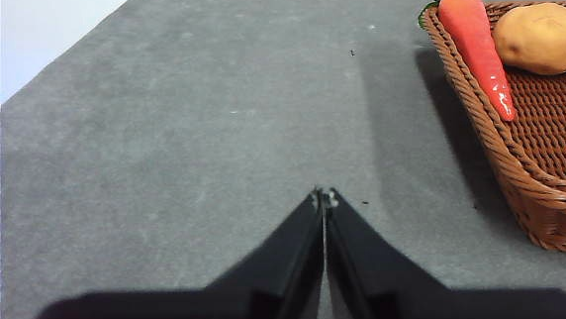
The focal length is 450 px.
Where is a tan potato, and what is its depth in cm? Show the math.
Position in the image: (544, 38)
Edges: (546, 3), (546, 74)
Apparent size = 74 - 3 = 71 px
True size: about 6.6 cm
Distance = focal length * true size / apparent size = 450 * 6.6 / 71 = 41.8 cm
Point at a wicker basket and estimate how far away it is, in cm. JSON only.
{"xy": [561, 160], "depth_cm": 32.0}
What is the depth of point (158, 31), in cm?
59.4
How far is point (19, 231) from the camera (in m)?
0.290
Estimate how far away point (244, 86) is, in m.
0.449
